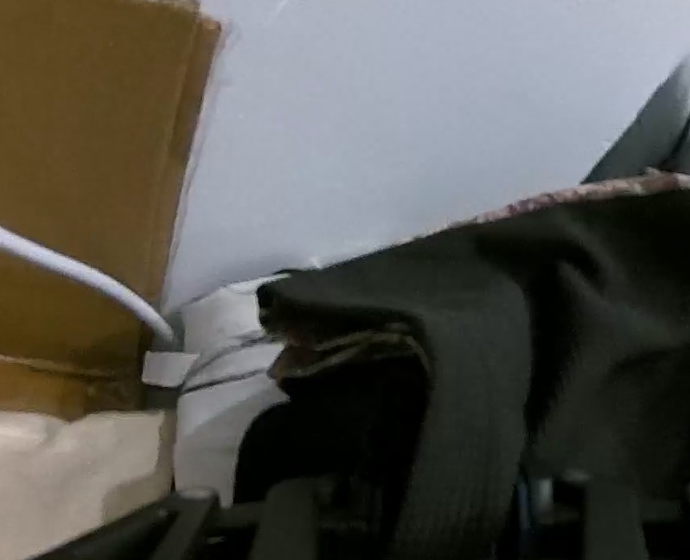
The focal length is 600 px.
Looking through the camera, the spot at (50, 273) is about 26cm away.
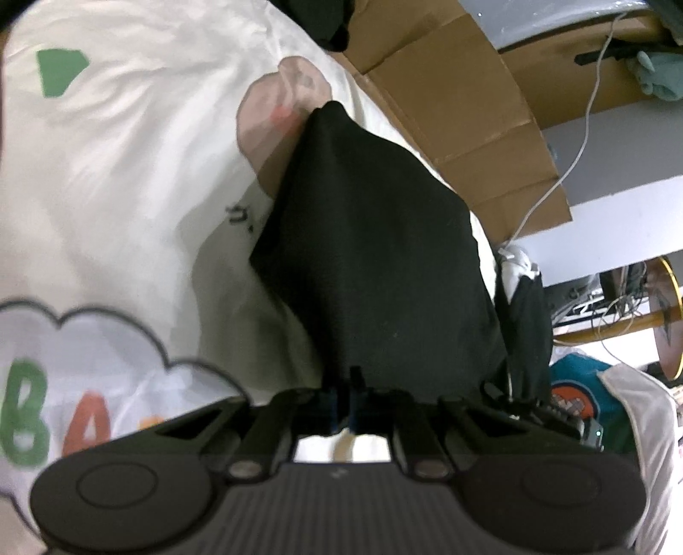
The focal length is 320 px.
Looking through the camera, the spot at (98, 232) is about 12cm away.
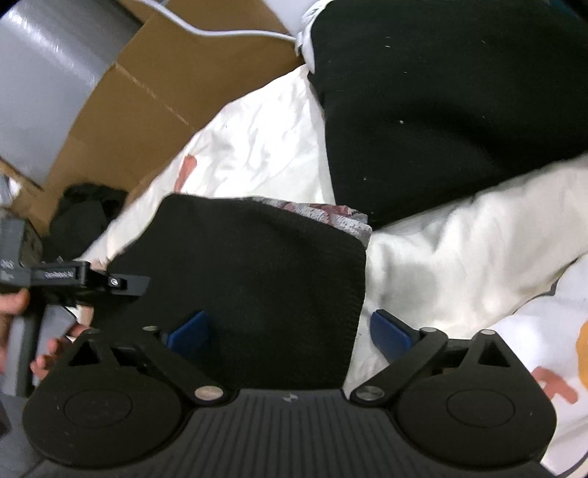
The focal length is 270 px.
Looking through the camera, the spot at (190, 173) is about 33cm away.
